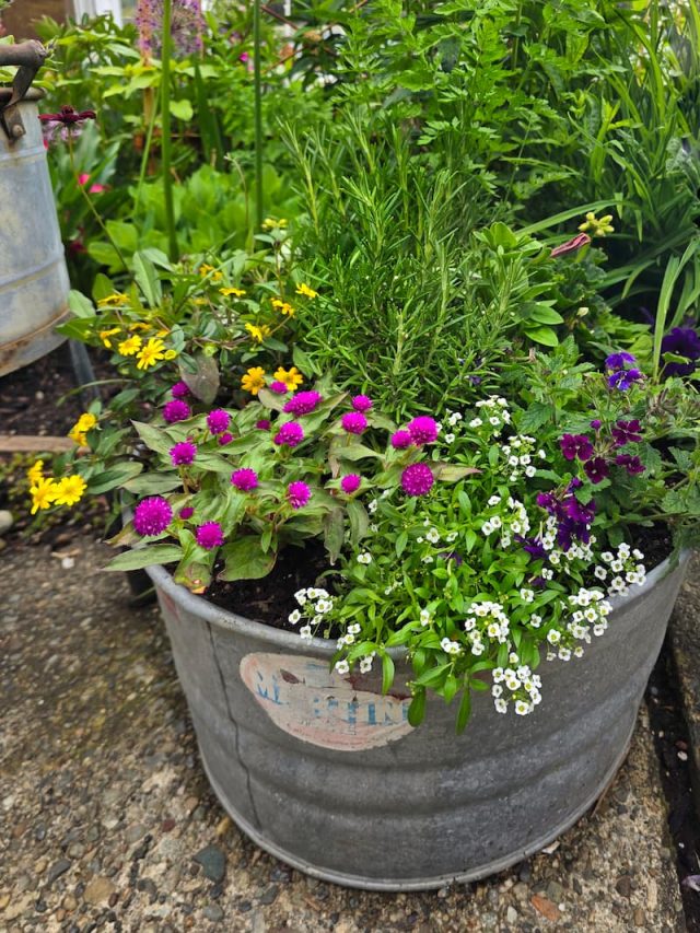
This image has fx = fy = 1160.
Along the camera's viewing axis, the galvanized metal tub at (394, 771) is 110 centimeters out.
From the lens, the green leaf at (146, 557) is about 107 centimeters away.
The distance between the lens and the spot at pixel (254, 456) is 110 centimeters.
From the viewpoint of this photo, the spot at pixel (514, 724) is 109 centimeters away.
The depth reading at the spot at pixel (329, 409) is 114 centimeters.
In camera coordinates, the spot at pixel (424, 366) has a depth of 117 centimeters.
